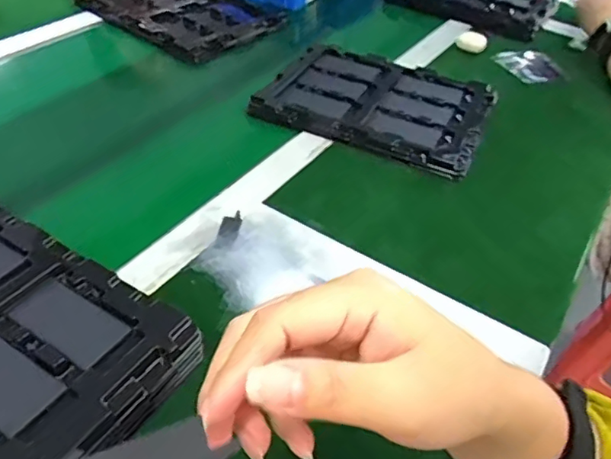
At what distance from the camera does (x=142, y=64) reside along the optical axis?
30.52 inches

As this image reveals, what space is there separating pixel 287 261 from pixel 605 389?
958 mm

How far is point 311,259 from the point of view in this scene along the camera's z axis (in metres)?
0.511

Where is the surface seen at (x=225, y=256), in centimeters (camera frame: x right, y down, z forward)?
(-7.3, 2.5, 50.4)

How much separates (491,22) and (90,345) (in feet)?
2.674

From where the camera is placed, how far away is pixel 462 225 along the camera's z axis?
0.586 meters

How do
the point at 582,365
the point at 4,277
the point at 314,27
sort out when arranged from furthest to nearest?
the point at 582,365, the point at 314,27, the point at 4,277

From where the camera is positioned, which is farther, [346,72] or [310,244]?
[346,72]

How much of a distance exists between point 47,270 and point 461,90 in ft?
1.858

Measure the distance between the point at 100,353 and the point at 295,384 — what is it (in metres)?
0.256

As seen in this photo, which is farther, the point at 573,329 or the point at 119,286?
the point at 573,329

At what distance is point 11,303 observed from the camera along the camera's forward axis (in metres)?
0.413

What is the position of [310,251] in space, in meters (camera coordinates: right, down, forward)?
(0.005, 0.020, 0.516)

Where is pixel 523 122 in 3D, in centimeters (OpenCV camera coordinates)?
(33.8, -16.6, 86.1)

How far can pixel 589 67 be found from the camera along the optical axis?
781mm

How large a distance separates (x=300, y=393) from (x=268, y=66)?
0.642 meters

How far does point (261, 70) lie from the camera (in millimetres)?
748

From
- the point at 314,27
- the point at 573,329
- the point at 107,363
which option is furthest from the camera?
the point at 573,329

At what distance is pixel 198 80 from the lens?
740 millimetres

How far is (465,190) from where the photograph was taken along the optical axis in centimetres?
60.8

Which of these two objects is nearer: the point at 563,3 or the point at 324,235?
the point at 324,235

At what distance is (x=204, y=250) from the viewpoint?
510 mm

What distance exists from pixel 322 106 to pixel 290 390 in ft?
1.836
